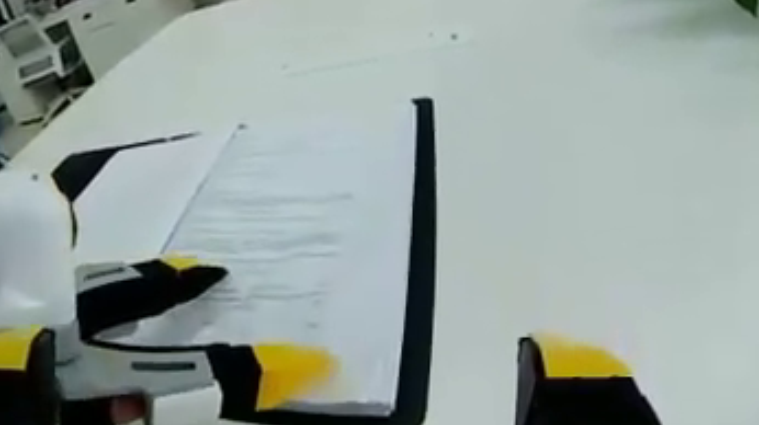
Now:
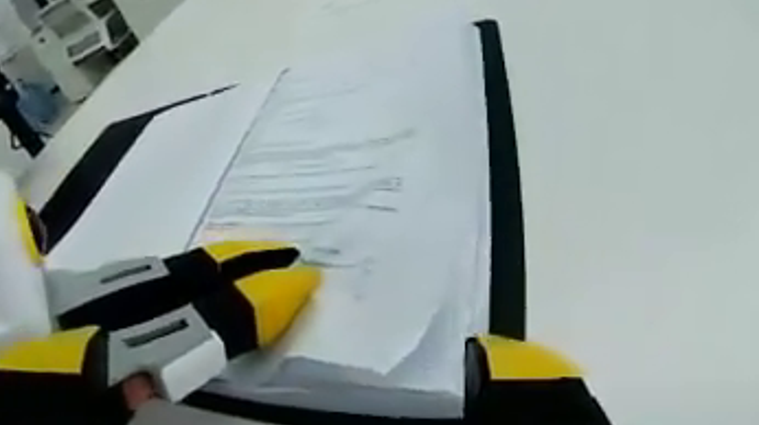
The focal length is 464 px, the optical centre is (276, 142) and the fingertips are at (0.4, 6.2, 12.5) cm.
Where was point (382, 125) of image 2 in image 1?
[324, 186]
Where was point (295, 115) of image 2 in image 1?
[248, 167]
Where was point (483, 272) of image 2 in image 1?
[398, 313]
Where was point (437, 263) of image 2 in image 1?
[362, 308]
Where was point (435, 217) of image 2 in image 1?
[362, 269]
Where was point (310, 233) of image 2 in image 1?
[256, 269]
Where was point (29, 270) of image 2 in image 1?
[67, 251]
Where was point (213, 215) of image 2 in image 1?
[173, 248]
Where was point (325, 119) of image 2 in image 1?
[275, 174]
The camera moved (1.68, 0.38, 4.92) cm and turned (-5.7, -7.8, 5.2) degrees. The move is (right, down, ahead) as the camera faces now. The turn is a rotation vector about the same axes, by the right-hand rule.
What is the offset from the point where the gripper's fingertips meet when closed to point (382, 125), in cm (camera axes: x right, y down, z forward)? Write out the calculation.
Same point in image 1: (324, 186)
Lens distortion: too large to triangulate
Depth ≈ 29.3 cm
Right of the camera = (x − centre x) × depth ÷ focal length = (382 − 276) × 29.3 ÷ 464 = 6.7 cm
Down from the camera = (y − centre y) × depth ÷ focal length = (125 − 142) × 29.3 ÷ 464 = -1.1 cm
From the fingertips = (right, down, depth) − fingertips = (6.7, -1.1, 29.3) − (0.4, 6.2, 12.5) = (6.3, -7.3, 16.8) cm
Between the fingers? no
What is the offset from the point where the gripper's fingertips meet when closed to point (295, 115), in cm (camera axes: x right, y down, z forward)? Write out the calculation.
Same point in image 1: (248, 167)
Lens distortion: small
Without the rotation = (248, 167) rotated by (5.7, 7.8, -5.2) degrees = (312, 120)
Shift in x = 312 − 295 = 17 px
Pixels from centre = 312 − 276 = 36 px
Depth = (focal length × move right − pixels from centre × move ahead) ÷ shift = (464 × 1.68 − 36 × 4.92) ÷ 17 = (779.52 − 177.12) ÷ 17 = 602.4 ÷ 17 = 35.4 cm
Right of the camera = (x − centre x) × depth ÷ focal length = (295 − 276) × 35.4 ÷ 464 = 1.4 cm
Down from the camera = (y − centre y) × depth ÷ focal length = (115 − 142) × 35.4 ÷ 464 = -2.1 cm
From the fingertips = (right, down, depth) − fingertips = (1.4, -2.1, 35.4) − (0.4, 6.2, 12.5) = (1.0, -8.3, 22.9) cm
Between the fingers? no
